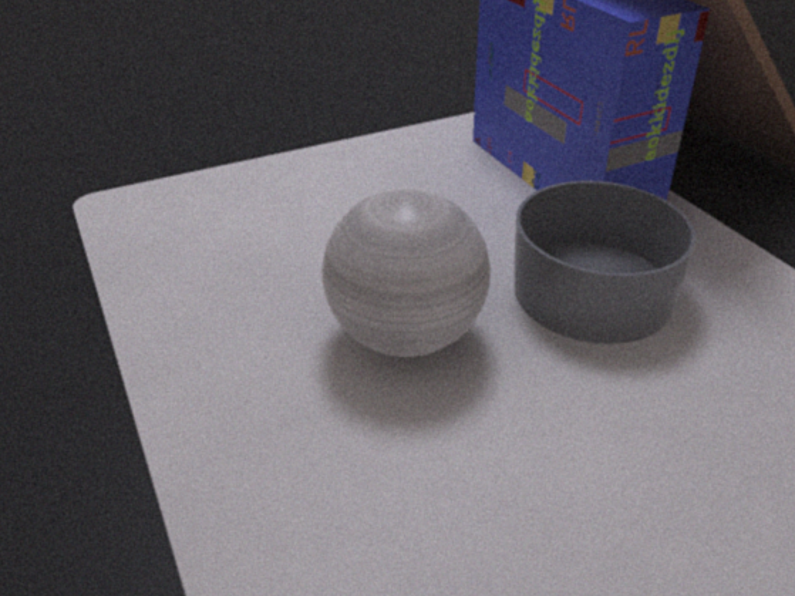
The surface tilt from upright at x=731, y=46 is 44°.
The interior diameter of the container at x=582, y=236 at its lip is 6 cm.
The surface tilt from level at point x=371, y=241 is 38°.
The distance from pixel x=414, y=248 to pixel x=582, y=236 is 11 cm.
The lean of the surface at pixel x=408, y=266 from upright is 40°.
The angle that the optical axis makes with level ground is 38°.
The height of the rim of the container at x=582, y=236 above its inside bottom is 3 cm.
